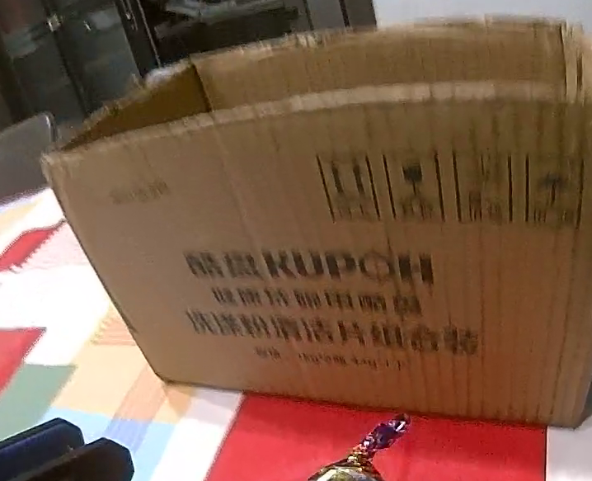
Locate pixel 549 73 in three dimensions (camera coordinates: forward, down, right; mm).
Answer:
(240, -97, 130)

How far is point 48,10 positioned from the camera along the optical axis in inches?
61.74

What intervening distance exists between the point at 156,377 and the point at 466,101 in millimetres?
244

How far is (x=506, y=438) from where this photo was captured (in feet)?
0.650

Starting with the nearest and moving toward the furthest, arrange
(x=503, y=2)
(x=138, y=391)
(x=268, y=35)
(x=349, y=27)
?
(x=138, y=391) → (x=503, y=2) → (x=349, y=27) → (x=268, y=35)

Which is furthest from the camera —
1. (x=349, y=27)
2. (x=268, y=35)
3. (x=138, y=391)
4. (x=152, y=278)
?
(x=268, y=35)

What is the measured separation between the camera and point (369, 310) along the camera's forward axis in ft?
0.627

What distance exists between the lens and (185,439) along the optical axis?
0.813 ft

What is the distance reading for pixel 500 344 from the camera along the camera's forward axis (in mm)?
177

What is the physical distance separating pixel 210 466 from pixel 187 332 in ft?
0.220

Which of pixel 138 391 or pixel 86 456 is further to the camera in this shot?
pixel 138 391

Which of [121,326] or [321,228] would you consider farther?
[121,326]

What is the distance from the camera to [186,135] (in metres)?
0.174

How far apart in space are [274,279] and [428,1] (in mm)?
1183

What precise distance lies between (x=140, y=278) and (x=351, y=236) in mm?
109

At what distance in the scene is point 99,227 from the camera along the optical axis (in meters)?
0.219

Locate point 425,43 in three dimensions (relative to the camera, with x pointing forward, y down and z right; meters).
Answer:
(0.260, -0.112, 0.067)

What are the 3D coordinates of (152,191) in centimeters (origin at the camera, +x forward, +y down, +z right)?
(19.6, -2.1, -5.6)

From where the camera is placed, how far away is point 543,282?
0.507 ft

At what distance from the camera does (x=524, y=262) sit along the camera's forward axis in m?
0.153

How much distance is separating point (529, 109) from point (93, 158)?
160 mm

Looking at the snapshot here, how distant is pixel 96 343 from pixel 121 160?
202 millimetres

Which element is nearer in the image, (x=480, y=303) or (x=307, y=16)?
(x=480, y=303)
